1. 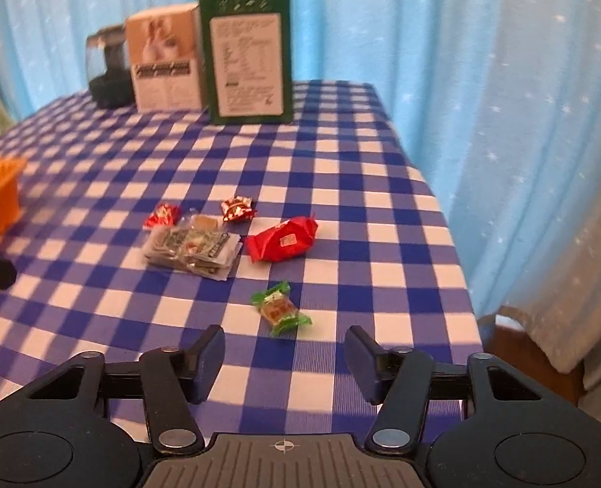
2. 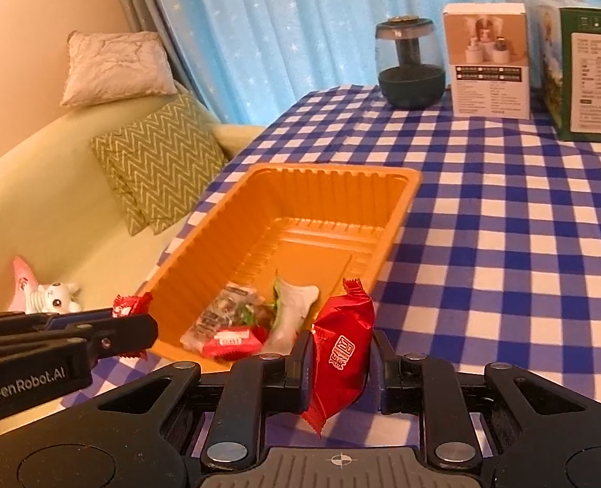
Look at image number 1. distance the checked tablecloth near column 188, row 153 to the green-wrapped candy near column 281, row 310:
29.5 centimeters
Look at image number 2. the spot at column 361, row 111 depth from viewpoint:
70.1 centimeters
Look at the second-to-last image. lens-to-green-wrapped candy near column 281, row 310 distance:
25.6 centimeters
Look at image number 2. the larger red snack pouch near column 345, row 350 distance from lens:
13.1 centimeters
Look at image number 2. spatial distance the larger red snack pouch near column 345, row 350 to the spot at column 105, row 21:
181.0 centimeters
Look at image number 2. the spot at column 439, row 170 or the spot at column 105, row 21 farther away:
the spot at column 105, row 21
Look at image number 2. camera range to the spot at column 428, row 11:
76.5 centimeters
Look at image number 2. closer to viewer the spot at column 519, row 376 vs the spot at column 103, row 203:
the spot at column 519, row 376
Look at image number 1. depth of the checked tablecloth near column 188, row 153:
45.8 centimeters
